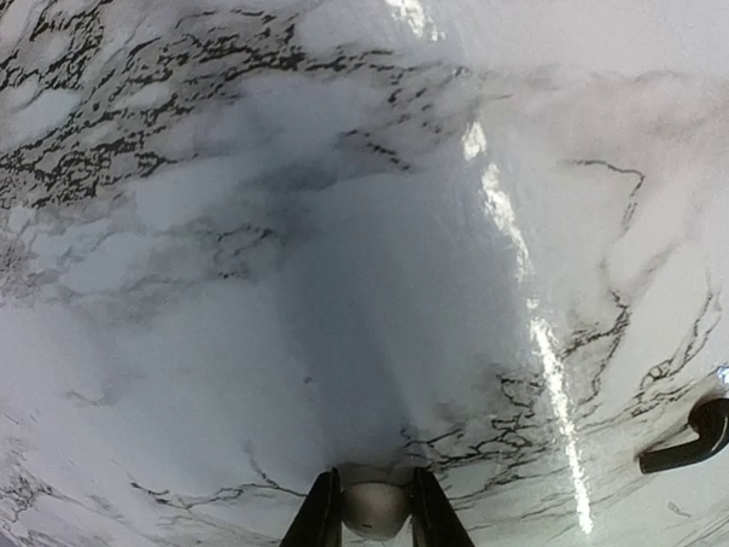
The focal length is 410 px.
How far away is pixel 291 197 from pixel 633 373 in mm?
81

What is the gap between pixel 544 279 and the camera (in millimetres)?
68

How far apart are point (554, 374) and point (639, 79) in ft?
0.195

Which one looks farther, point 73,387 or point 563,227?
point 73,387

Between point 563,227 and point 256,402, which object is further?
point 256,402

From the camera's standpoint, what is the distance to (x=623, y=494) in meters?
0.096

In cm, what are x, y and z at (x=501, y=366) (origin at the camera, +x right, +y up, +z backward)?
(2.7, -1.8, -7.6)

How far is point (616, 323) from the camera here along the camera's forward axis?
2.78 inches

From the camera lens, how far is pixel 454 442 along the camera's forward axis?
0.282 feet

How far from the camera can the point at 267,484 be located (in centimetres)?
9.8

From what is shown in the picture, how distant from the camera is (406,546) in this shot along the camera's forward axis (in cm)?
10.8

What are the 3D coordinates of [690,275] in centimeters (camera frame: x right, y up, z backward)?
(6.7, 0.0, -6.5)

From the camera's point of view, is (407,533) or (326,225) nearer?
(326,225)

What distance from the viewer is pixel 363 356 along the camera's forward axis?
3.04 inches

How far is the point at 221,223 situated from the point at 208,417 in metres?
0.049

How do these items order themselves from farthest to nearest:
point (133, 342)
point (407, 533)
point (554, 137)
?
point (407, 533)
point (133, 342)
point (554, 137)

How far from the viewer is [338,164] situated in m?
0.062

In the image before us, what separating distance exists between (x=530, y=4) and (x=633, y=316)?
61 mm

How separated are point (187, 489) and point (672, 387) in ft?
0.448

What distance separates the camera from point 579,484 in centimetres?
9.3

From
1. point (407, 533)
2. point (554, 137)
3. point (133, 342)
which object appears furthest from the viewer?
point (407, 533)

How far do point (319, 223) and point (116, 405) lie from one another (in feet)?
0.248

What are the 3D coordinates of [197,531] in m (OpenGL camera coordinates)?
(-0.059, -0.090, -0.115)
